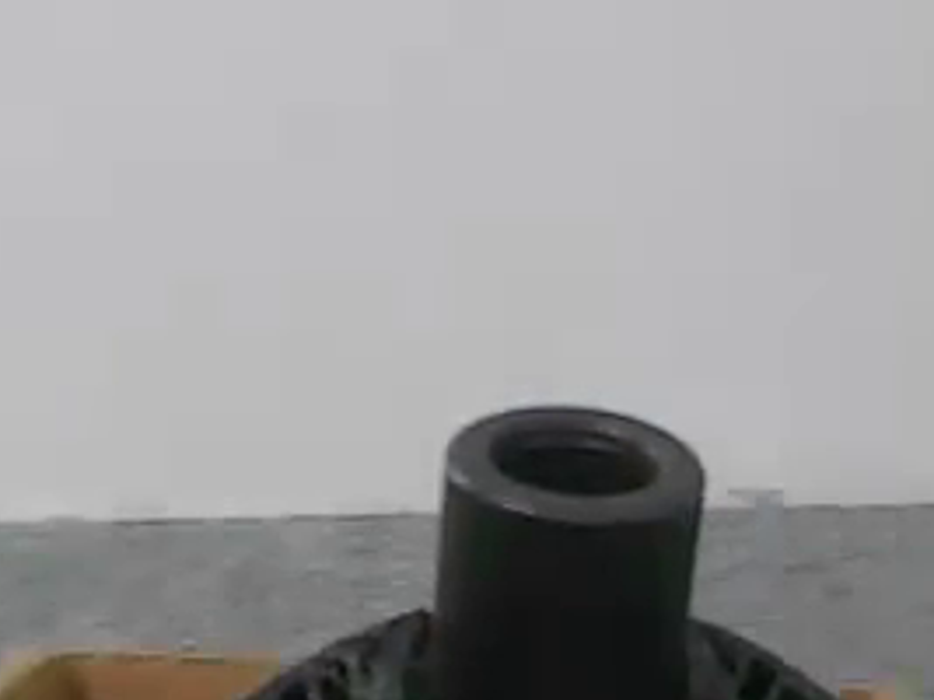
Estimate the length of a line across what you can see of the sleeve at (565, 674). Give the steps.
True size ≈ 1.8 cm
Edge pixels: (432, 662), (687, 686)
Apparent size = √((687 - 432)² + (686 - 662)²) = 256 px
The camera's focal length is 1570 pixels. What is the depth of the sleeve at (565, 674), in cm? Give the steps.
Distance = focal length · true size / apparent size = 1570 · 1.8 / 256 = 11.0 cm
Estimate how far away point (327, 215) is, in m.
0.40
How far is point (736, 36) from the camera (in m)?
0.37
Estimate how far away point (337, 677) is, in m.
0.11
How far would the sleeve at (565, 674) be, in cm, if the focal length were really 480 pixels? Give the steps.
Distance = focal length · true size / apparent size = 480 · 1.8 / 256 = 3.4 cm
